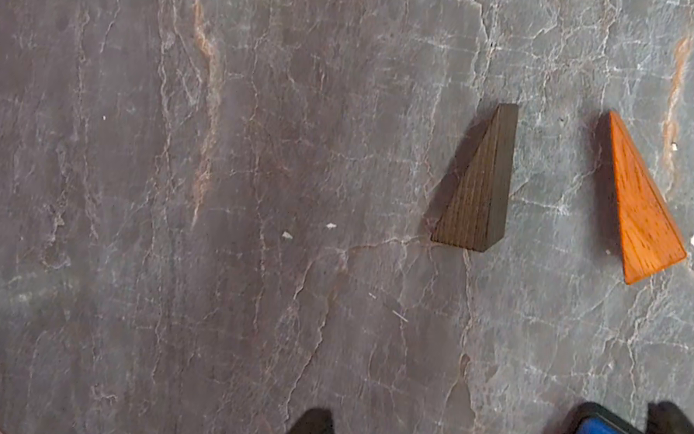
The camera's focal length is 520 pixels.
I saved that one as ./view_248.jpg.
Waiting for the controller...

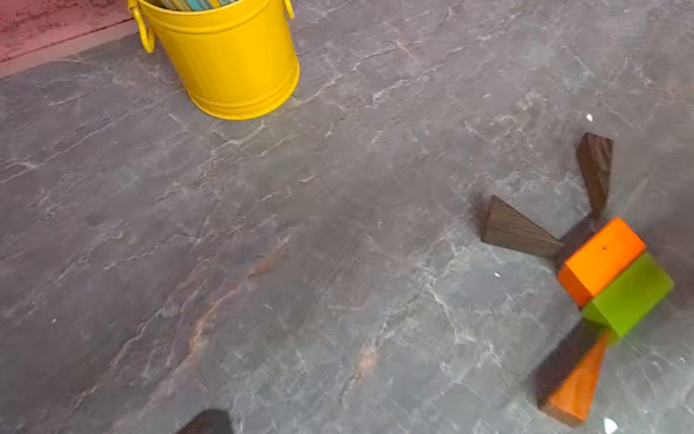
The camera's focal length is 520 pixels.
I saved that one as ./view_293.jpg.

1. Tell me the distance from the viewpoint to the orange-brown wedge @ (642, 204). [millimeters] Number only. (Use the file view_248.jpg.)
178
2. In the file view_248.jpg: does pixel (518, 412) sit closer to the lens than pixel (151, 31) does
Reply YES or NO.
YES.
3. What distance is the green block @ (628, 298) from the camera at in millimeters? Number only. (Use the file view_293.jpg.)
343
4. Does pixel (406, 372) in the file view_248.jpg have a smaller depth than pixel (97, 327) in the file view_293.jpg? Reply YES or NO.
YES.
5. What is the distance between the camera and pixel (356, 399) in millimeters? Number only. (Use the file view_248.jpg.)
302
